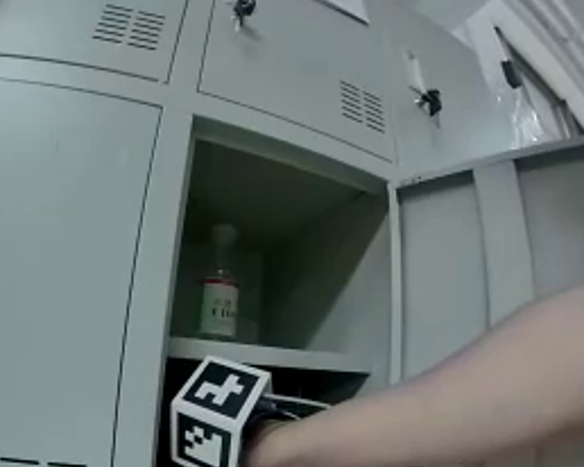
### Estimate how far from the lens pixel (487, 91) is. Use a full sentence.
Relative to the camera, pixel (487, 91) sits at a depth of 0.712m.

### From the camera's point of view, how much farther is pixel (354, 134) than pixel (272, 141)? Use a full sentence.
Depth-wise, pixel (354, 134) exceeds pixel (272, 141) by 0.061m.

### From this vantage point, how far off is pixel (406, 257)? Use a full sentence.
The photo places pixel (406, 257) at a depth of 0.398m.

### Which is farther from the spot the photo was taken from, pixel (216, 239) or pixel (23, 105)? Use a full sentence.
Between pixel (23, 105) and pixel (216, 239), the one that lies farther from the camera is pixel (216, 239).

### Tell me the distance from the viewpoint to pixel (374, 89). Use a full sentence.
Pixel (374, 89) appears at a camera distance of 0.483m.

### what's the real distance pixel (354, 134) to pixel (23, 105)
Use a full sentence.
Pixel (354, 134) and pixel (23, 105) are 0.349m apart.

